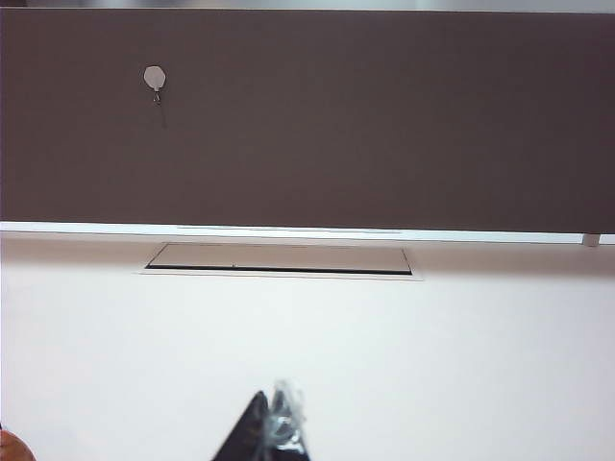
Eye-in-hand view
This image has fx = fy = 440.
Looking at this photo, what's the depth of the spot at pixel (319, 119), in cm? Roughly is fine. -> About 66 cm.
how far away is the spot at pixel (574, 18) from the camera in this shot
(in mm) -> The depth is 599 mm.
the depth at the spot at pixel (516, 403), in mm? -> About 367 mm.
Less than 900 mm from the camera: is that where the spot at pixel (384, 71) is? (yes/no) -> Yes
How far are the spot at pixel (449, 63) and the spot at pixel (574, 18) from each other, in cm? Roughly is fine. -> The distance is about 17 cm.
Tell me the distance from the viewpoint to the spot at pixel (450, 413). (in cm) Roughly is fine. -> Close to 36 cm.
